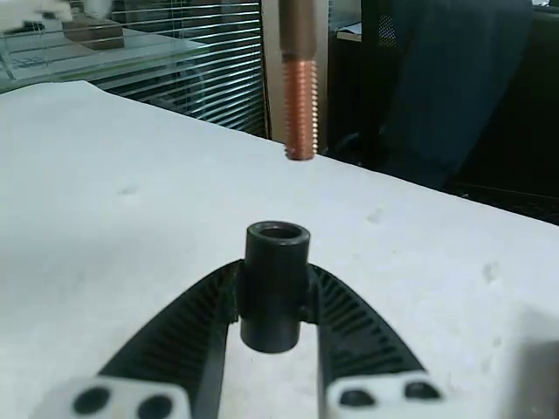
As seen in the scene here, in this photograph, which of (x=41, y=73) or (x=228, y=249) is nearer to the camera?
(x=228, y=249)

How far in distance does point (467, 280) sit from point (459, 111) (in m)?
0.15

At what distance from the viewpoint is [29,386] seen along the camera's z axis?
0.23 meters

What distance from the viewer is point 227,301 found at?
11.2cm

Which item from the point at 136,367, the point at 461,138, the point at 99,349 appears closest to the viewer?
the point at 136,367

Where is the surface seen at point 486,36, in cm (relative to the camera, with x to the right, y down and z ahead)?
(17.4, -13.9, 32.9)

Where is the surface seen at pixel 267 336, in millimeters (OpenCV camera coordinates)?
(-2, 41, 124)

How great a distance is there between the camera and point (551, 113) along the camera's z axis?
36.1cm

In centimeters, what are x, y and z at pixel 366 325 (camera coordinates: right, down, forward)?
(2.3, 3.1, 10.0)

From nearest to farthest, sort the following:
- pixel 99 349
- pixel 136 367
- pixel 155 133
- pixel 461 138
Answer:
pixel 136 367, pixel 99 349, pixel 461 138, pixel 155 133

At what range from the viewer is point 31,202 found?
1.286 feet

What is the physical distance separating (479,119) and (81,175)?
1.329ft

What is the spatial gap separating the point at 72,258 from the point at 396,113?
325 mm

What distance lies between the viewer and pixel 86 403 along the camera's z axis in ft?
0.24

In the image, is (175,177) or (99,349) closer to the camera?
(99,349)

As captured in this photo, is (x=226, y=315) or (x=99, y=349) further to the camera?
(x=99, y=349)

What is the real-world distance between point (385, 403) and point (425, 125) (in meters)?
0.35

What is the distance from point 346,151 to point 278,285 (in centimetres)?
43.8

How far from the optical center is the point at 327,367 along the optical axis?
0.09 m

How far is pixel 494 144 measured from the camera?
0.39m

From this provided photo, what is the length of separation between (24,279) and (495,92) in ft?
1.35

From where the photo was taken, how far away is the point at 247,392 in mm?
229

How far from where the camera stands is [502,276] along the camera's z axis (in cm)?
31.0
